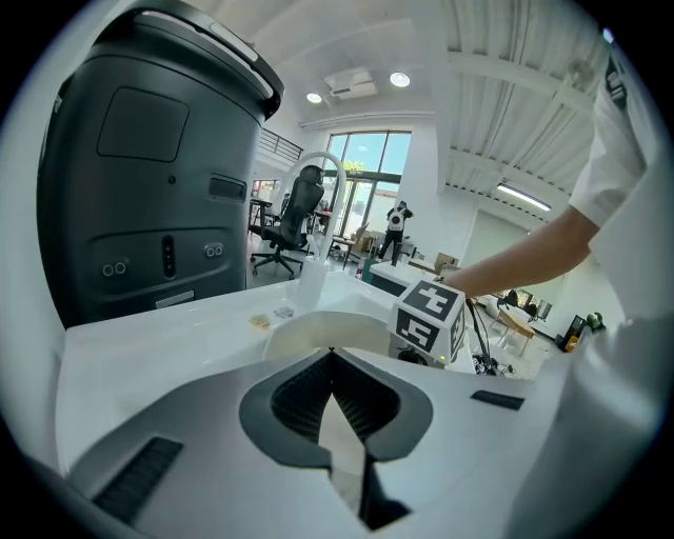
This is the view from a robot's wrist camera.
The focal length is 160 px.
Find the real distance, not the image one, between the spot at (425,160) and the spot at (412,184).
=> Around 80.9 cm, point to point.
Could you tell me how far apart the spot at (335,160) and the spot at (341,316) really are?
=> 32.9 cm
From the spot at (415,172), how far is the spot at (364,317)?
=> Best guess: 491.7 cm.
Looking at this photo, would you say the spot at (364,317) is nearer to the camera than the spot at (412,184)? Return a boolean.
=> true
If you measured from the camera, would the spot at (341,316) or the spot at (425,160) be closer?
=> Pretty sure it's the spot at (341,316).
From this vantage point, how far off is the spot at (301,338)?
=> The depth is 27.7 cm.
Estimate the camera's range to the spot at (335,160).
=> 28.4 cm from the camera.
